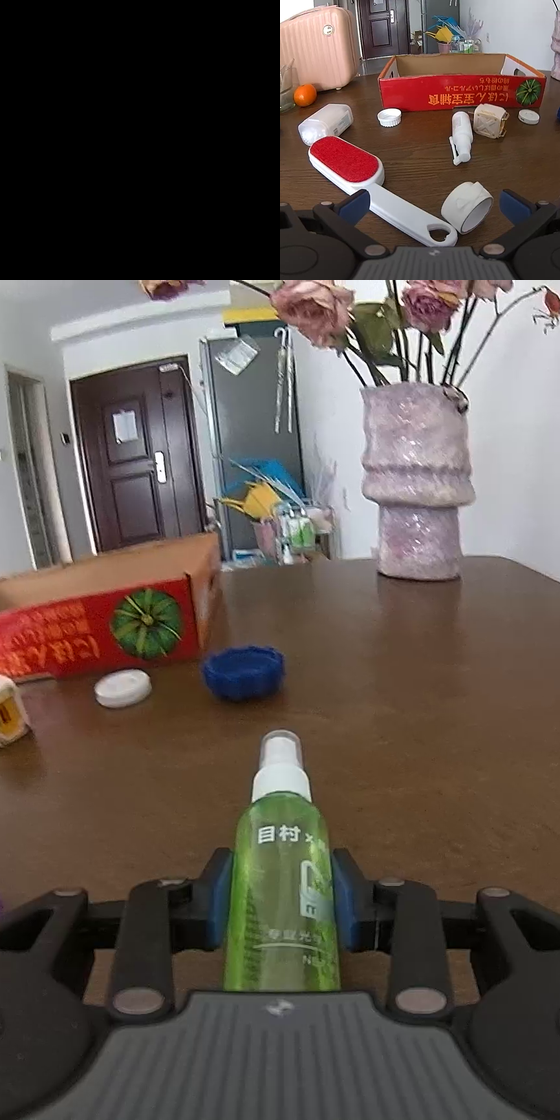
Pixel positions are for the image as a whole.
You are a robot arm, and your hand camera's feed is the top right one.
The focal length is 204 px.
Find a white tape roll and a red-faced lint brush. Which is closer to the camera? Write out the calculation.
White tape roll: pixel (466, 211), depth ≈ 15.4 cm
Red-faced lint brush: pixel (346, 162), depth ≈ 22.1 cm
Compare the depths: 15.4 < 22.1
Closer to the camera: white tape roll
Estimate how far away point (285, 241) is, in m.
0.051
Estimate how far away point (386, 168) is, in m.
0.255
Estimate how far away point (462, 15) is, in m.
2.455
